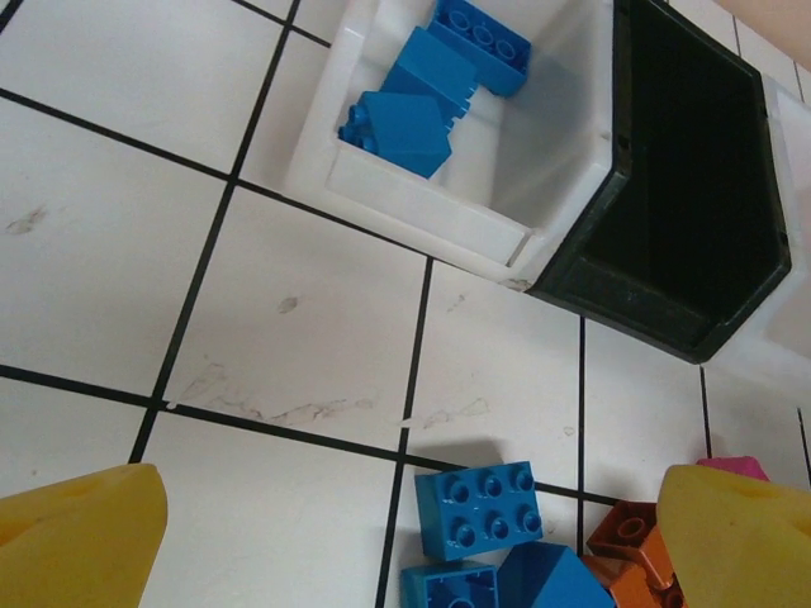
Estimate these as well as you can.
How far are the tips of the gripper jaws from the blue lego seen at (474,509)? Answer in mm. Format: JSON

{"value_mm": 119}

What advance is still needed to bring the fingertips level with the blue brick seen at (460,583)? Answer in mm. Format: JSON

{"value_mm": 55}

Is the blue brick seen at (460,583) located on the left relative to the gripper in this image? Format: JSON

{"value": false}

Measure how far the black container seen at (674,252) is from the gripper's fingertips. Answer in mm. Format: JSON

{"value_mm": 283}

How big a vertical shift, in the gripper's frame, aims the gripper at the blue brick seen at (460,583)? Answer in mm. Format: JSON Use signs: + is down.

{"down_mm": 107}

